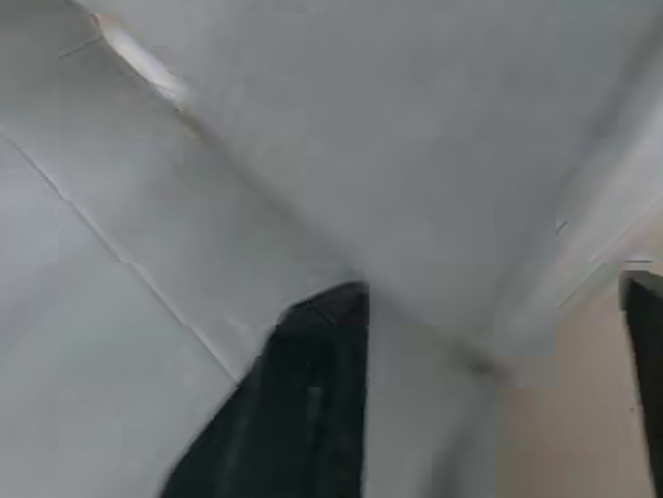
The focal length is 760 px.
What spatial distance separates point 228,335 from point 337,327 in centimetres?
8.2

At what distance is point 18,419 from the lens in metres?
0.146

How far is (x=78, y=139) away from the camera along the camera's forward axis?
180 mm

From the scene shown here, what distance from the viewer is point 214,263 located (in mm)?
161

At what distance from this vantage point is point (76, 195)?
0.172 metres

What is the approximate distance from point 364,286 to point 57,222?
0.108 m

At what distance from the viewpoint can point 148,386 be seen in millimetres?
148

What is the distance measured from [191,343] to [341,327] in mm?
84

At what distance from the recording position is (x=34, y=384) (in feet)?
0.492

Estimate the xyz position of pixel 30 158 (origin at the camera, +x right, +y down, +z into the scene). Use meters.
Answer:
(-0.066, -0.020, 0.178)

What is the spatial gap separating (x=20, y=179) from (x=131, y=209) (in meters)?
0.026

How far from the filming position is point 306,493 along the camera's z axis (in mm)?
63

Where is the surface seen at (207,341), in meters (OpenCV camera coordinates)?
(-0.024, 0.018, 0.152)

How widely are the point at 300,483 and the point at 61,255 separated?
11.5 centimetres

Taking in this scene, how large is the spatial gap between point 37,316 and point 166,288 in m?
0.025

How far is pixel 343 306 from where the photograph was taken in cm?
7.5

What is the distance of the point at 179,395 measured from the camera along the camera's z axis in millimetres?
147

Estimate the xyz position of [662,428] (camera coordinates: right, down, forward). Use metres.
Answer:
(0.036, 0.020, 0.080)
